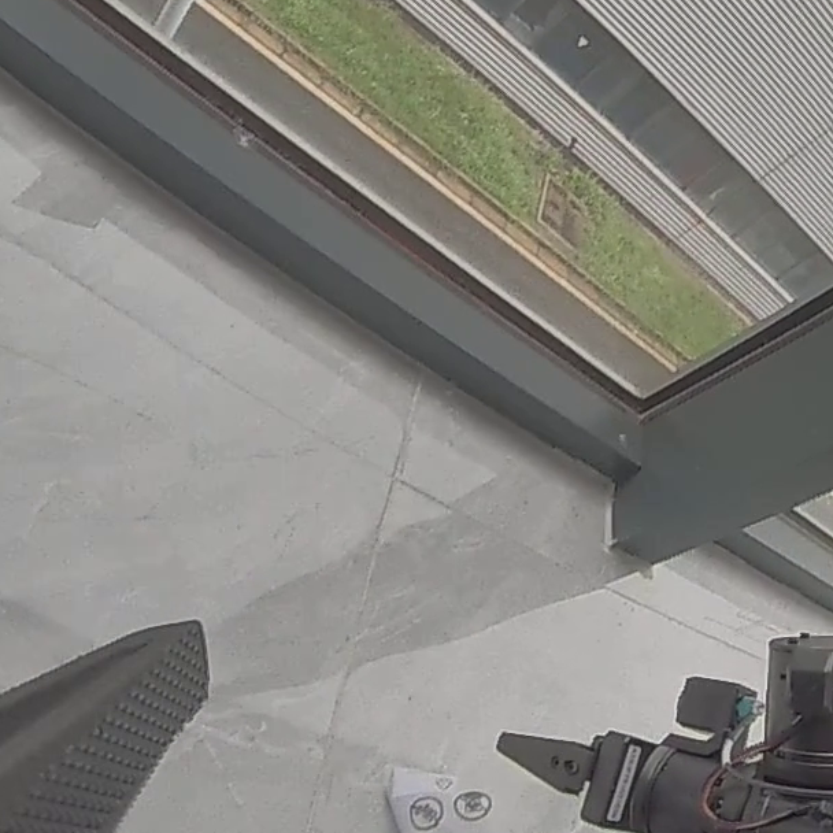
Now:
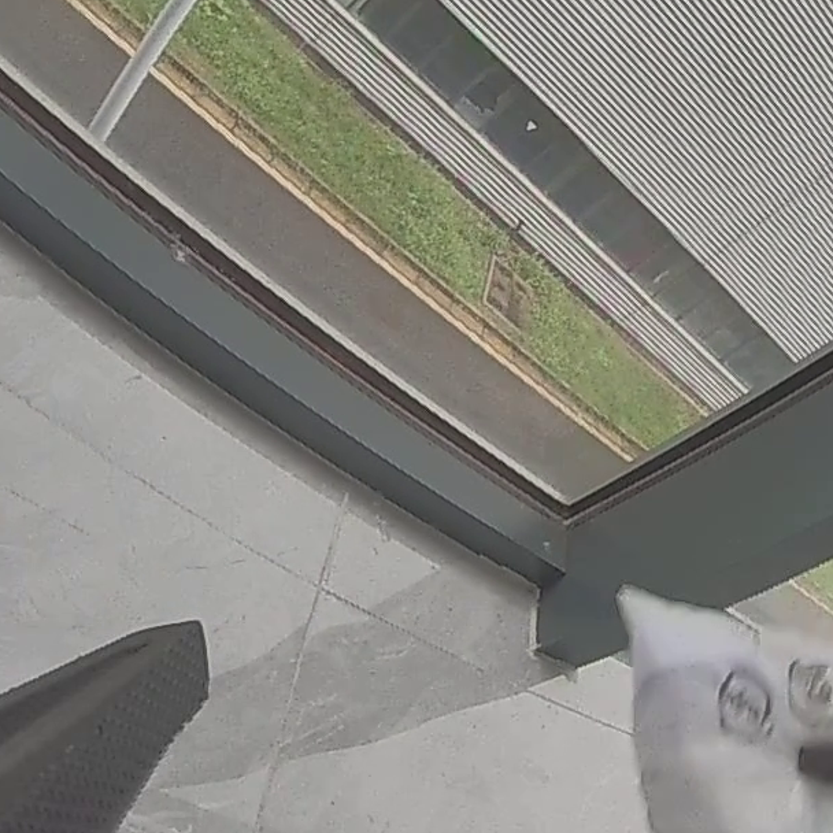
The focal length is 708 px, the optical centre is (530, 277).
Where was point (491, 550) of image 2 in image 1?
[554, 451]
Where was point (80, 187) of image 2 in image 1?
[141, 75]
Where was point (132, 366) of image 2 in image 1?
[196, 260]
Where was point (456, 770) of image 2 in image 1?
[524, 670]
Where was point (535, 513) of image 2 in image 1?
[609, 405]
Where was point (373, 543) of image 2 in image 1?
[439, 440]
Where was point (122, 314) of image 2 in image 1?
[185, 209]
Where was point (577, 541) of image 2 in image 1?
[651, 435]
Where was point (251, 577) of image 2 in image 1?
[324, 467]
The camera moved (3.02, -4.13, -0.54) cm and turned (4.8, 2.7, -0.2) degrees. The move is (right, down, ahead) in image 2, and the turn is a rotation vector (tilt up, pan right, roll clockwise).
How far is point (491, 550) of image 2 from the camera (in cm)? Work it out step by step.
Match in image 1: (554, 451)
Lens distortion: too large to triangulate
Depth ≈ 67.4 cm
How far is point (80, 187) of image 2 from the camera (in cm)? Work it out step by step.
Match in image 1: (141, 75)
Lens distortion: too large to triangulate
Depth ≈ 51.0 cm
